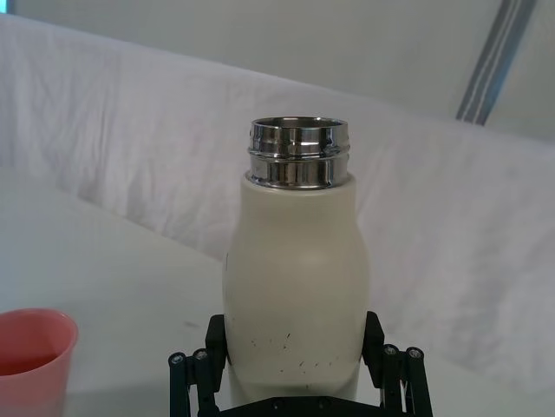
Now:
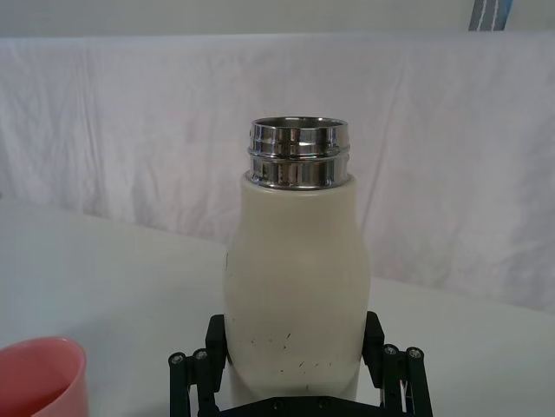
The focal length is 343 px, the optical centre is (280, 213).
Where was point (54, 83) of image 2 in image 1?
[78, 73]
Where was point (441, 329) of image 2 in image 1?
hidden
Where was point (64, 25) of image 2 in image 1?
[97, 18]
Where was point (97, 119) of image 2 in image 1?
[112, 114]
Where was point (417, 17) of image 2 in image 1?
[416, 87]
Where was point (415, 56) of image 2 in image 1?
[403, 126]
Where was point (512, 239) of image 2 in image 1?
[457, 298]
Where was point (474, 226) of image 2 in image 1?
[428, 281]
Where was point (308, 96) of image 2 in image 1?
hidden
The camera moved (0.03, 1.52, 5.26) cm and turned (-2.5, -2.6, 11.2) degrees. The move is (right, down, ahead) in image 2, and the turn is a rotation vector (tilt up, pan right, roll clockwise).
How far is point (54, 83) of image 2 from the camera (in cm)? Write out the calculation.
In image 1: (78, 73)
Lens distortion: small
Without the rotation = (78, 73) rotated by (2.5, 2.6, -11.2) degrees = (71, 100)
Parallax in x = 71 - 54 = 17 px
Pixels from centre = 71 - 280 = -209 px
Depth = (focal length * move right - pixels from centre * move ahead) / parallax = (343 * 0.03 - (-209) * 5.26) / 17 = (10.29 - (-1099.34)) / 17 = 1109.63 / 17 = 65.3 cm
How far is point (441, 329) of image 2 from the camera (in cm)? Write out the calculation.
In image 1: hidden, so can't triangulate
Depth by eye ~ 36.6 cm
